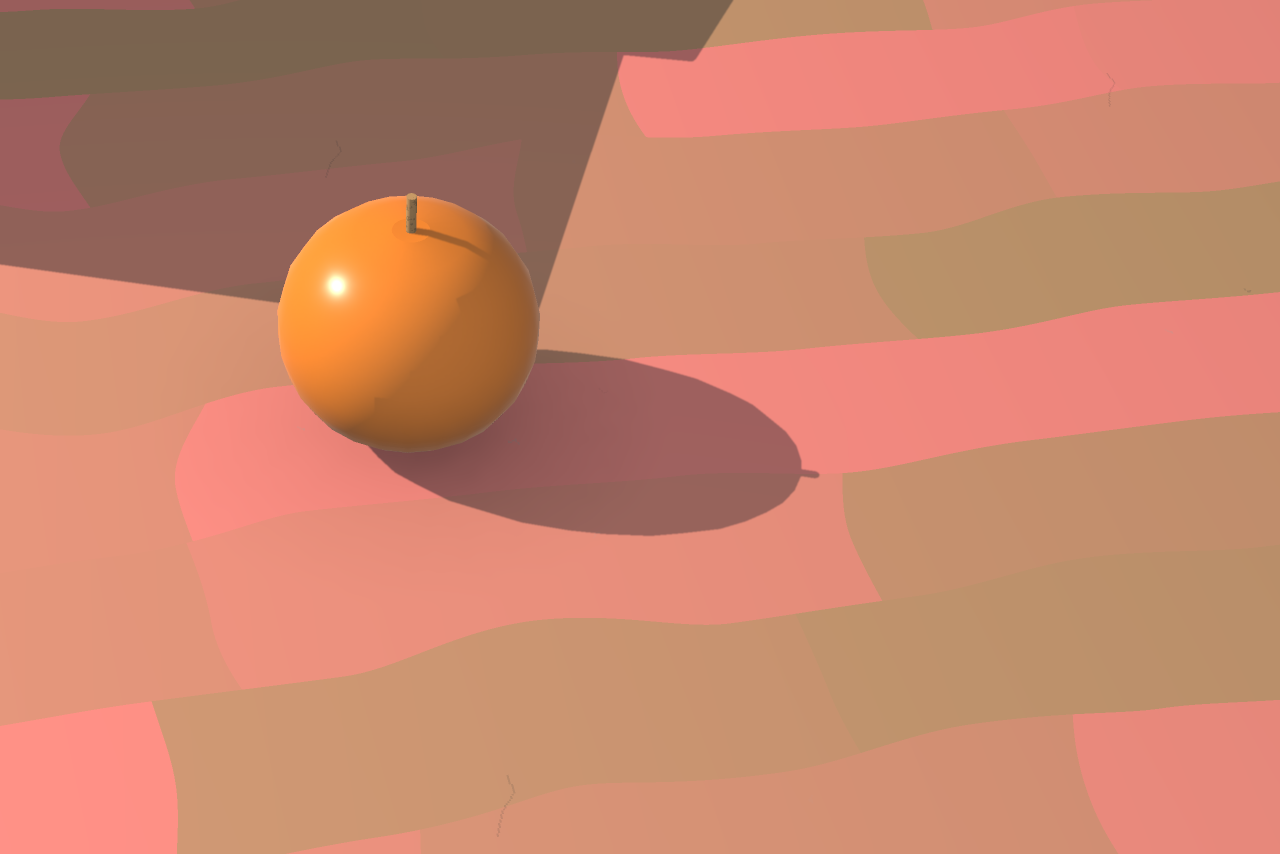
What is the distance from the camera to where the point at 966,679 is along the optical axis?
0.617 m

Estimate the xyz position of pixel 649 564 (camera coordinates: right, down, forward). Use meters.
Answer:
(0.002, 0.033, 0.637)

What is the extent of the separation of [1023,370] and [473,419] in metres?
0.155

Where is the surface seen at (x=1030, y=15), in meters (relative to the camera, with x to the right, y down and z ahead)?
(0.121, -0.128, 0.823)

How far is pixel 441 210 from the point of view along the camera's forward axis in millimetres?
639

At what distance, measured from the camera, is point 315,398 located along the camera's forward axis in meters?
0.634

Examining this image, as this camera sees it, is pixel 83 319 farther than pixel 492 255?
Yes

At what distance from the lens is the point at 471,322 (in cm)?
62.3

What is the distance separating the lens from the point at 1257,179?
0.769 m

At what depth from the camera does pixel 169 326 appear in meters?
0.687

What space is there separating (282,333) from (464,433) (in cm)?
5.0

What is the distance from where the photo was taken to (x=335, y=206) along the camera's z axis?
728mm

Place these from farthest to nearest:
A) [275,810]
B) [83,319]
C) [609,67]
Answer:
[609,67] → [83,319] → [275,810]

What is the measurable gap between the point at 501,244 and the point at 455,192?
0.331ft

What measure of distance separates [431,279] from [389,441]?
1.67 inches

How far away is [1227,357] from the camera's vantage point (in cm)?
70.9

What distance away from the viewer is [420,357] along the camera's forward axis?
0.620 meters

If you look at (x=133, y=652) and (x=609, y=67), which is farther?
(x=609, y=67)

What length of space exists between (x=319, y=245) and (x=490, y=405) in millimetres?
56

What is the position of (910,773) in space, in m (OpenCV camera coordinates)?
(0.061, 0.078, 0.595)

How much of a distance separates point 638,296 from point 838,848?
0.188m

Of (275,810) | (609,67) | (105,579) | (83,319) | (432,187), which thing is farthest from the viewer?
(609,67)
